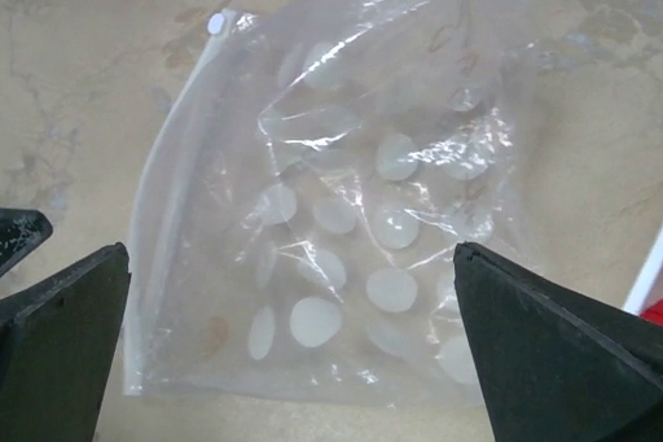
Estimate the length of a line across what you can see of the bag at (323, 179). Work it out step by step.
True span: about 26.5 cm
Edges: (143, 172), (516, 187)
Span in the image = sqrt((516 - 143)^2 + (187 - 172)^2) = 373 px
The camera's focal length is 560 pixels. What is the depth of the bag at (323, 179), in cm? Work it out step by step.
Distance = focal length * true span / span in the image = 560 * 26.5 / 373 = 39.8 cm
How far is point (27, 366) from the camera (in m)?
0.092
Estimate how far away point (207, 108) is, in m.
0.420
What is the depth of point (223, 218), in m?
0.396
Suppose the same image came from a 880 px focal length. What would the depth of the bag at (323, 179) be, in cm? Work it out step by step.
Distance = focal length * true span / span in the image = 880 * 26.5 / 373 = 62.5 cm
